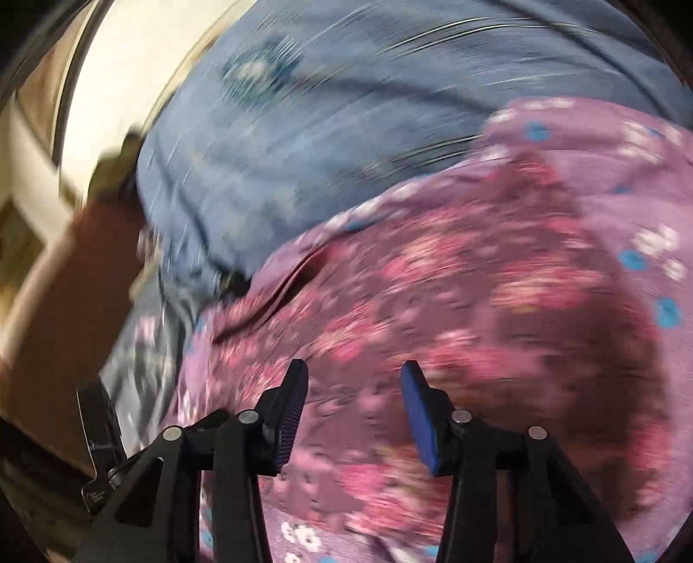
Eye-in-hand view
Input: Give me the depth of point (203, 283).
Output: 53.4 cm
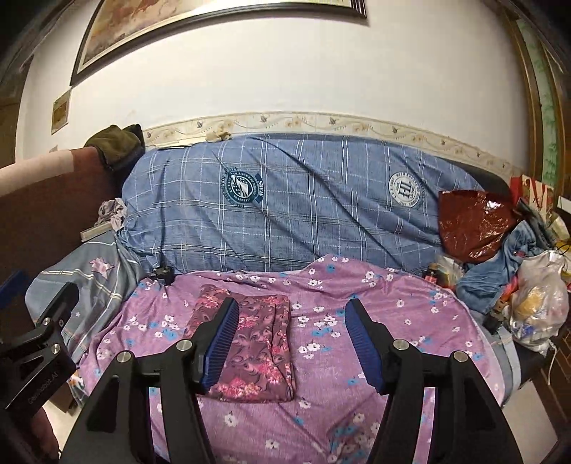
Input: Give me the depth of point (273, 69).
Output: 79.2 cm
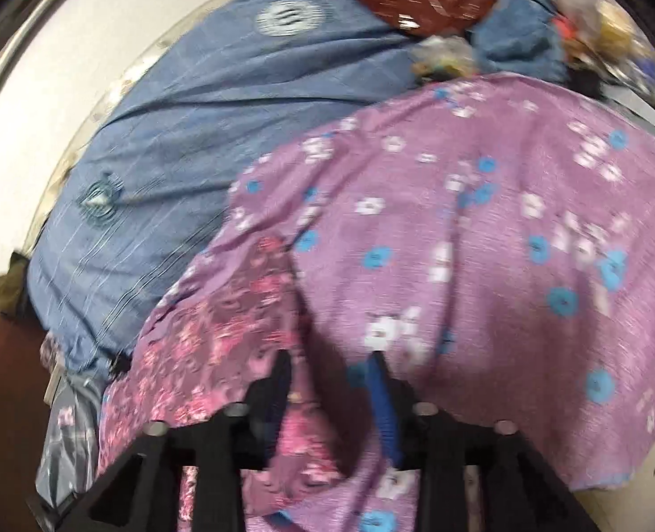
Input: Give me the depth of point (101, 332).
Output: 51.0 cm
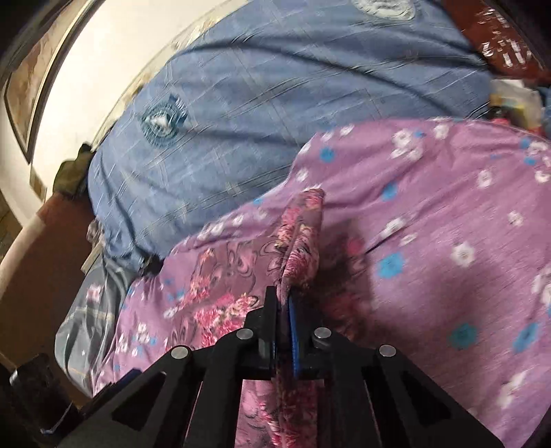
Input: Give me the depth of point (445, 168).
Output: 19.6 cm
